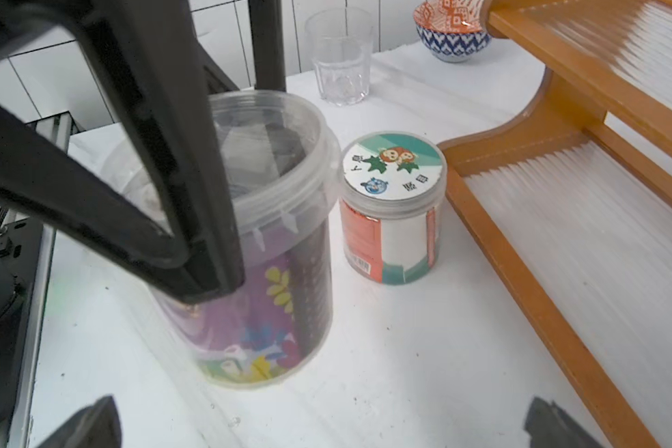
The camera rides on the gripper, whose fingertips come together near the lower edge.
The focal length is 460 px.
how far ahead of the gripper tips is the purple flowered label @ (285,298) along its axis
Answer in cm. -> Roughly 3.3 cm.
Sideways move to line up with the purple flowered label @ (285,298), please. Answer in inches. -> Left: 0.4 in.
